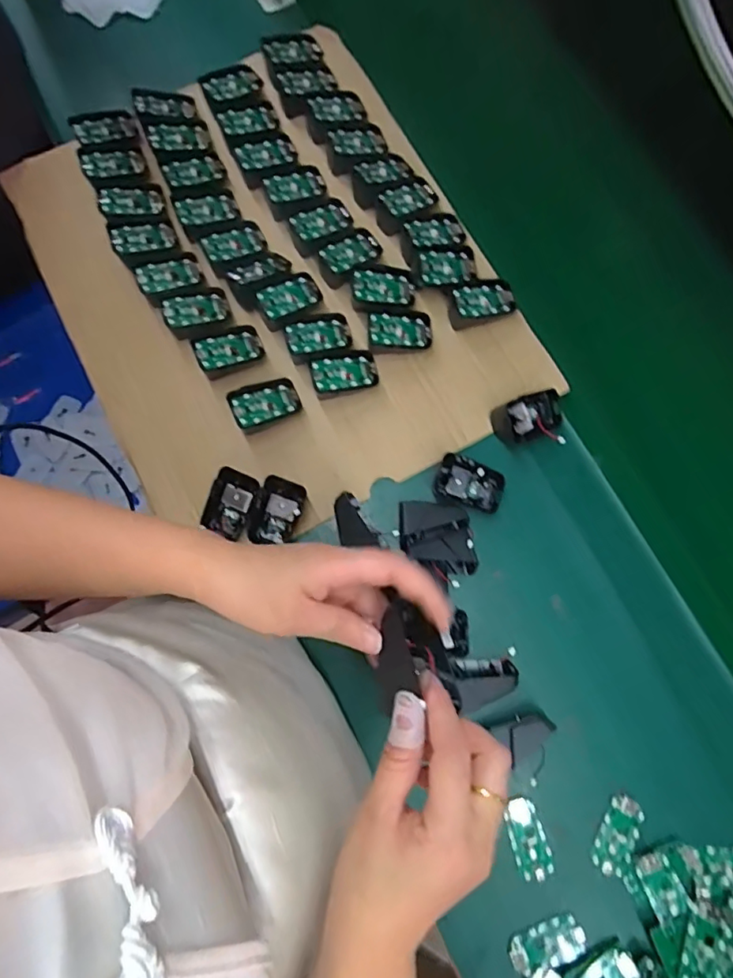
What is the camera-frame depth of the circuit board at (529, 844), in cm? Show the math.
Opposite edges: (513, 797), (542, 882)
Real size across the line of sight ≈ 8.0 cm
Size in pixels = √((542 − 513)² + (882 − 797)²) = 90 px
Focal length ≈ 550 px
Depth = focal length × real size / size in pixels = 550 × 8.0 / 90 = 48.9 cm
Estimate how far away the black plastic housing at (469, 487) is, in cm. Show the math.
Opposite edges: (435, 473), (503, 494)
Real size across the line of sight ≈ 7.1 cm
Size in pixels = √((503 − 435)² + (494 − 473)²) = 71 px
Depth = focal length × real size / size in pixels = 550 × 7.1 / 71 = 55.0 cm
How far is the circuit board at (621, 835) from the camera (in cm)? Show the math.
Opposite edges: (635, 800), (602, 874)
Real size across the line of sight ≈ 7.2 cm
Size in pixels = √((635 − 602)² + (874 − 800)²) = 81 px
Depth = focal length × real size / size in pixels = 550 × 7.2 / 81 = 48.9 cm
